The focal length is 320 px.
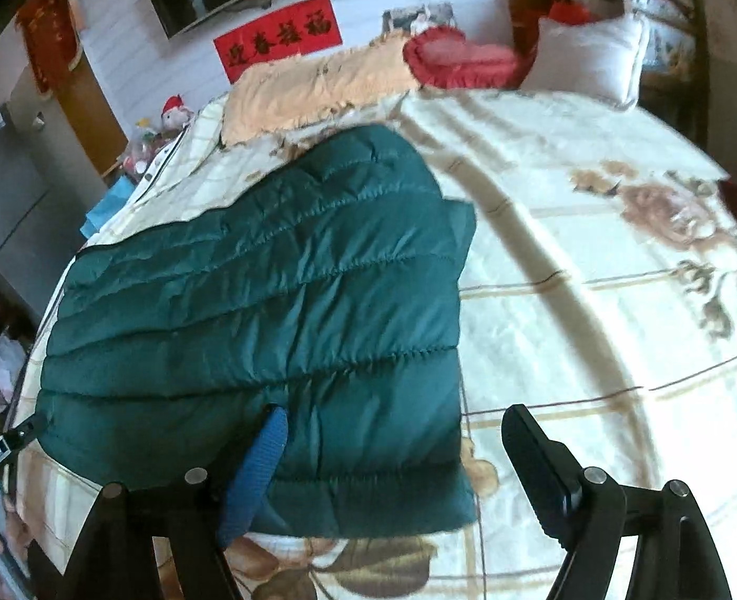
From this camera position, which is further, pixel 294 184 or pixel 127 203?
pixel 127 203

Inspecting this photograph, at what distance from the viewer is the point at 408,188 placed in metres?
0.177

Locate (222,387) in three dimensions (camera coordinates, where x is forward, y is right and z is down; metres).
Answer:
(0.149, -0.075, 0.043)

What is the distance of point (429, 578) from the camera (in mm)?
119

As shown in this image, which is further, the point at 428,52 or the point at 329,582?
the point at 428,52

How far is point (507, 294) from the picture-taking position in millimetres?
221

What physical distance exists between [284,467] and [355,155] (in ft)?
0.623

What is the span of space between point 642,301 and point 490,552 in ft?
0.674

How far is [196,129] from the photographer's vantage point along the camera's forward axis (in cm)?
90.8

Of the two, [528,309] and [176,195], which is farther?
[176,195]

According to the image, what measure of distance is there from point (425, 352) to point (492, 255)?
15.8 cm

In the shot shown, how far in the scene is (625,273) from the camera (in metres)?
0.201

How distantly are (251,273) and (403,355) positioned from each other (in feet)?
0.317

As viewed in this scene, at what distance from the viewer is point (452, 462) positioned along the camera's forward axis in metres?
0.112

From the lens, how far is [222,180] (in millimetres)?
577

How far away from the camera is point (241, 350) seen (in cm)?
15.2

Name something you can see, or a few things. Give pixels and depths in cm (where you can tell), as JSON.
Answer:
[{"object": "red cushion", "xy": [454, 57], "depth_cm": 72.3}, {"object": "bed", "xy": [597, 318], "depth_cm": 17.5}, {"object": "grey cabinet", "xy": [8, 202]}, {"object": "orange fringed blanket", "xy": [313, 87], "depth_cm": 84.1}]

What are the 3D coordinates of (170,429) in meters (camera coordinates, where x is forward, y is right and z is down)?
(0.144, -0.111, 0.068)
